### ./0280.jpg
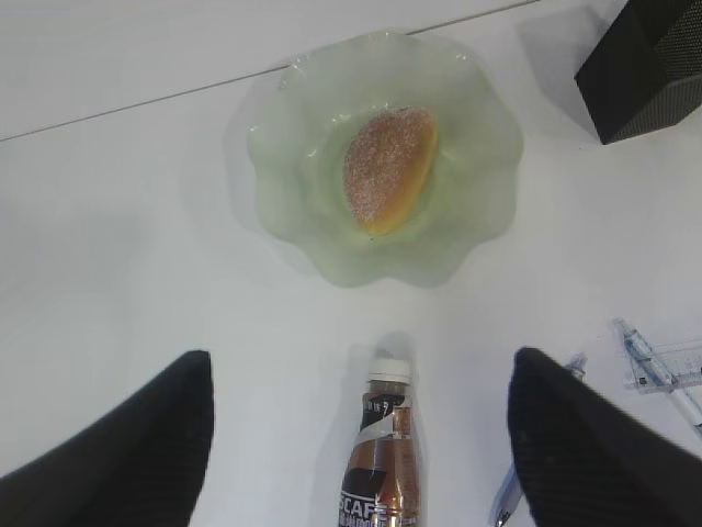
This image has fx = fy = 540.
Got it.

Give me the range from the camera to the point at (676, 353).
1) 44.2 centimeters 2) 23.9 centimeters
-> 1
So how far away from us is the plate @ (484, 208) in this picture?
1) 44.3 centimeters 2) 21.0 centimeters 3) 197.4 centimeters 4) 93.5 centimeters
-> 1
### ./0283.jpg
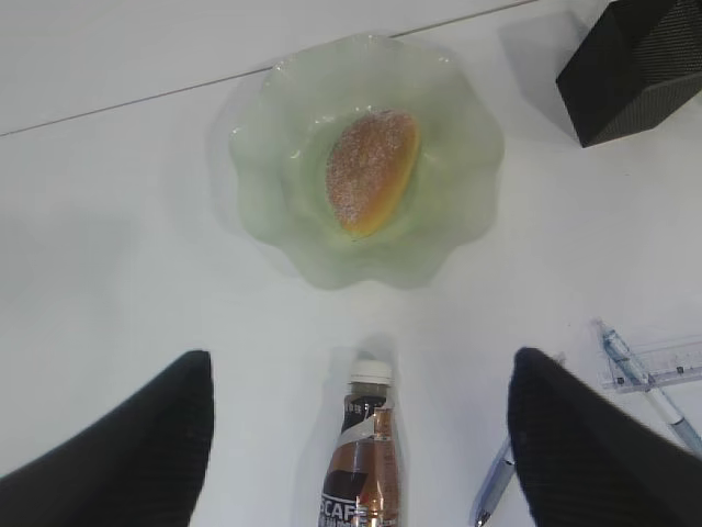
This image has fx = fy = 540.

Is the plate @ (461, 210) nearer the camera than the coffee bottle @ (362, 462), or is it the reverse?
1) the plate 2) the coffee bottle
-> 2
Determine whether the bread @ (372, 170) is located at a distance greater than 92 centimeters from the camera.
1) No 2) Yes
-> 1
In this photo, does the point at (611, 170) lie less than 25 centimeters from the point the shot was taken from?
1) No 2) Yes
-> 1
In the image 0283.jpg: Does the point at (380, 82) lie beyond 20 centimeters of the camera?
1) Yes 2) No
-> 1
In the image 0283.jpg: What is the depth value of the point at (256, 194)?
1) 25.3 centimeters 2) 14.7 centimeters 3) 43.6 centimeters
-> 3
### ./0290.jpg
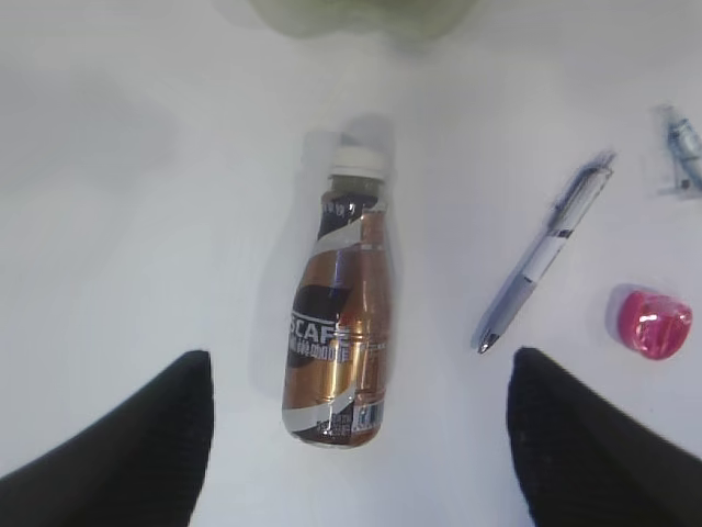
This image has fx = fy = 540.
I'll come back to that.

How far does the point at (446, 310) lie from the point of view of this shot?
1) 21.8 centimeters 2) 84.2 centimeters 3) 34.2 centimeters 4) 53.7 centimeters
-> 3
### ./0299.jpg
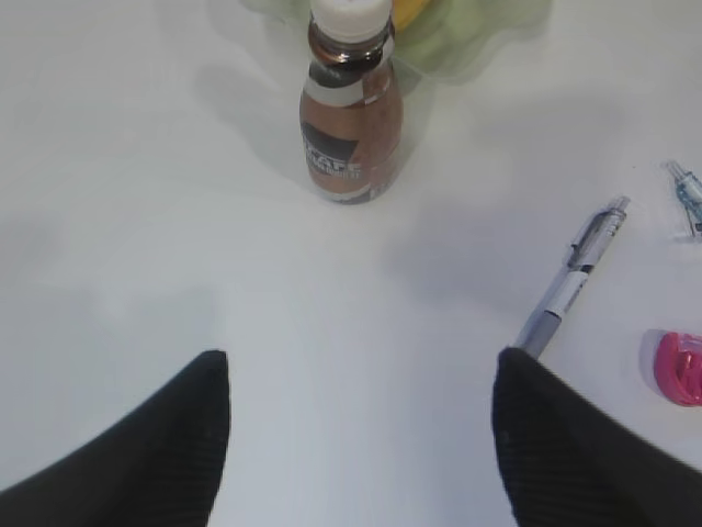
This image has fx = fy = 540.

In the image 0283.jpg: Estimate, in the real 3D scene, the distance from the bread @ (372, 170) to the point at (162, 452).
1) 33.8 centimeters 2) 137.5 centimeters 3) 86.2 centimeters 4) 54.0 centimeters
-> 1
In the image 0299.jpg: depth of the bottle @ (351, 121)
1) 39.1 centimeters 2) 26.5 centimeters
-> 2
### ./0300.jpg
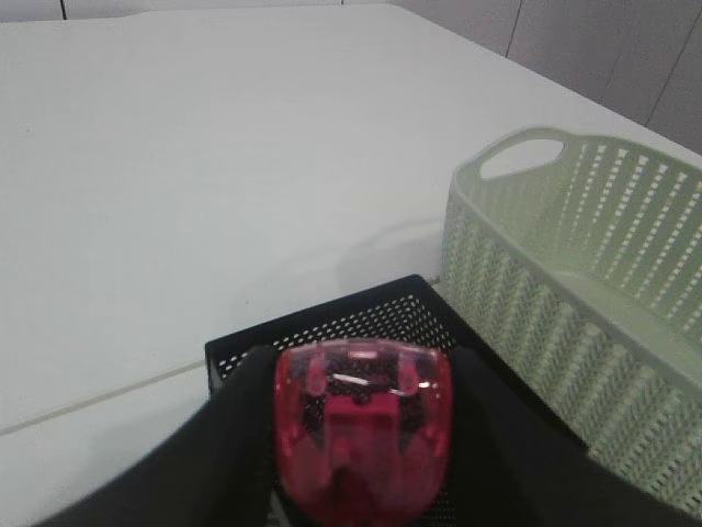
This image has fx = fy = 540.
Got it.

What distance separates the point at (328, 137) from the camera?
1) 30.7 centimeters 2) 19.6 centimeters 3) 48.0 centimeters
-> 3
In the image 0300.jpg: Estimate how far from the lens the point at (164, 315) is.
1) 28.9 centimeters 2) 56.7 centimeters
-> 1
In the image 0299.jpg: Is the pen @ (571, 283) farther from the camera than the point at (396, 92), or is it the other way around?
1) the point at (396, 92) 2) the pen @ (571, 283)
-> 2
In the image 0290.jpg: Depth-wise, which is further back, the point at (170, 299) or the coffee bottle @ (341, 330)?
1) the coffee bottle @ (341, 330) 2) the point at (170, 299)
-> 2
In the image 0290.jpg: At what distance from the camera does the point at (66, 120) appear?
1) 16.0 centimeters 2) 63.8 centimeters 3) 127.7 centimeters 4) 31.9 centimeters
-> 4
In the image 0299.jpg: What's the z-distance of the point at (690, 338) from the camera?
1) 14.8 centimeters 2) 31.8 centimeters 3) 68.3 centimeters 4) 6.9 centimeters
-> 2
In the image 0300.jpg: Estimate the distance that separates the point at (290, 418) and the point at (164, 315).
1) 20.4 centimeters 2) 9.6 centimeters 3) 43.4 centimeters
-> 1
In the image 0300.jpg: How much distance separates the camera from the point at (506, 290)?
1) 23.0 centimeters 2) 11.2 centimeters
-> 1
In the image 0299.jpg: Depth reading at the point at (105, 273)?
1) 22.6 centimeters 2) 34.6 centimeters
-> 2
